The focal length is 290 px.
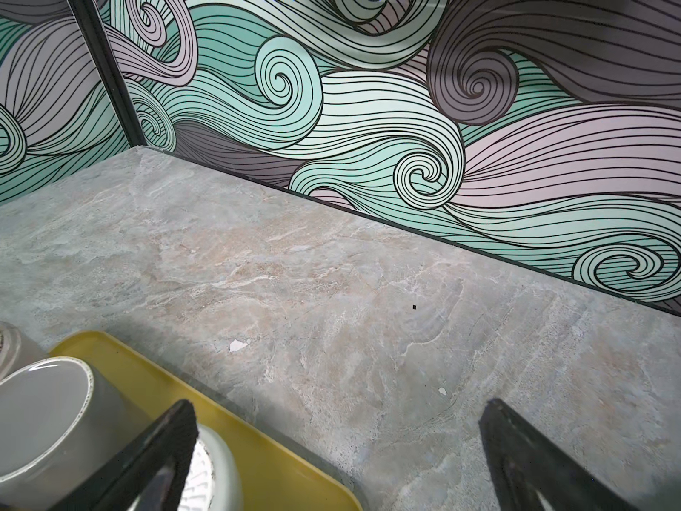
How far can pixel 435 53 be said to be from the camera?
402mm

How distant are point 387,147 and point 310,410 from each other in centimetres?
40.3

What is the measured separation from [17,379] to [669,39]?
2.169ft

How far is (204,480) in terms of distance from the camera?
7.35 inches

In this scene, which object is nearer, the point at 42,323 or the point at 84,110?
the point at 42,323

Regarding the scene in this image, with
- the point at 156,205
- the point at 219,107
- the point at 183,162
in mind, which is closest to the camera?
the point at 156,205

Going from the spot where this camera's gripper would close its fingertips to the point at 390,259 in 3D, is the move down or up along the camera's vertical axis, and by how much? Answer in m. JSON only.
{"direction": "up", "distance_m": 0.043}

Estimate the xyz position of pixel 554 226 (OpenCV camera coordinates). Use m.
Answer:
(0.342, -0.044, 0.465)

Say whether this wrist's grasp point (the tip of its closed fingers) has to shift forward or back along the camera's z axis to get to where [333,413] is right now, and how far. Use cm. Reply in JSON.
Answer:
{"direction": "forward", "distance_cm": 21.2}

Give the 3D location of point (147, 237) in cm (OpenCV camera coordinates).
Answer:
(-32.7, -2.8, 48.1)

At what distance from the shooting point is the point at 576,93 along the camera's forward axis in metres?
0.367

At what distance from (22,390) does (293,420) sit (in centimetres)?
21.3

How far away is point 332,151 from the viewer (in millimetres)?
551

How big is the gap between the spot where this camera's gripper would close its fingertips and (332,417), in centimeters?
23.7

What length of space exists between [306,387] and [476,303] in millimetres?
264

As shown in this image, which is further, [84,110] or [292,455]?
[84,110]

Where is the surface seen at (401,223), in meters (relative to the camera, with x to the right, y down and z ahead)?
(0.122, -0.060, 0.573)

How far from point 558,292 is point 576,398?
0.162 m

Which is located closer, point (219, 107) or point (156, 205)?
point (156, 205)

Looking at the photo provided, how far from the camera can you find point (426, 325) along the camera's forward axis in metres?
0.392

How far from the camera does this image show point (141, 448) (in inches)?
2.85

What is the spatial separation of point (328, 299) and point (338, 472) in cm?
19.2

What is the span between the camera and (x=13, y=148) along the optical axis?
1.793 feet

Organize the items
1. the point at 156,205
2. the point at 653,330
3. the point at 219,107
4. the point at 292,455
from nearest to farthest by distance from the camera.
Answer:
the point at 292,455 < the point at 653,330 < the point at 156,205 < the point at 219,107

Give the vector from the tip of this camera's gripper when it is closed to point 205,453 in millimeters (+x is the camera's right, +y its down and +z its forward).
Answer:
(-89, 77, 101)

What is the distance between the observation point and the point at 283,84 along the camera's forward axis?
516 mm

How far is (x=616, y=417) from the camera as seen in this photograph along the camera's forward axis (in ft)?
1.057
